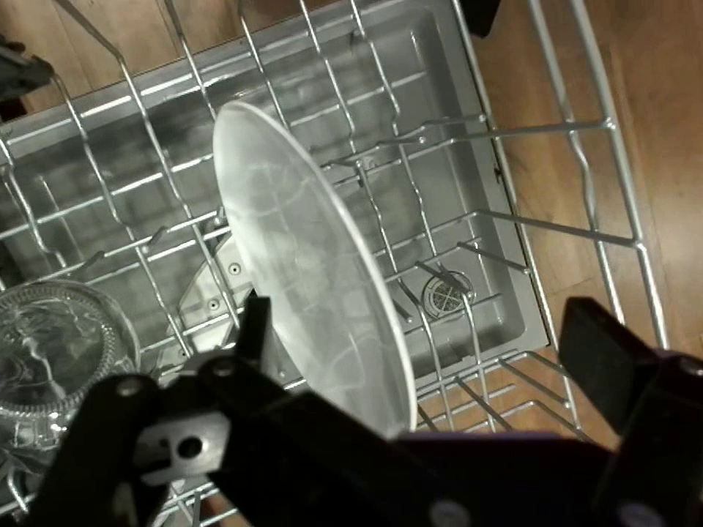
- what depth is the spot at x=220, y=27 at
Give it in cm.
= 90.2
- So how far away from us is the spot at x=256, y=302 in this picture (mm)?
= 149
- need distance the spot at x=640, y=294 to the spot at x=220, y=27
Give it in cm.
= 96.3
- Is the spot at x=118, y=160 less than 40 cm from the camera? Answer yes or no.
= no
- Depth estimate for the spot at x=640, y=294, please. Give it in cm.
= 113.6
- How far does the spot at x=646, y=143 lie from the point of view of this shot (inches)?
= 42.3
